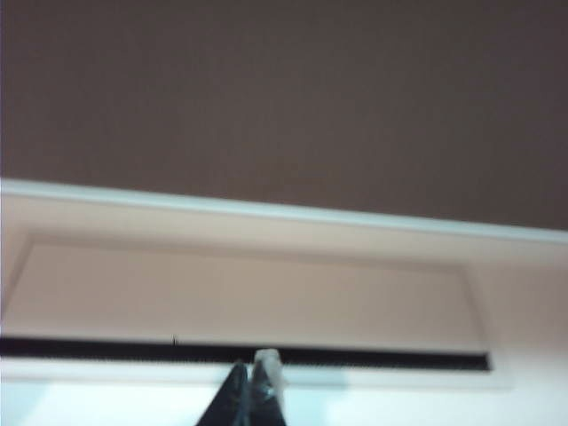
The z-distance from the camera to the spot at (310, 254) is 0.369 m.
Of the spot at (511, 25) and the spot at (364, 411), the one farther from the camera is the spot at (364, 411).
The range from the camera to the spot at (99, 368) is 0.276 m.
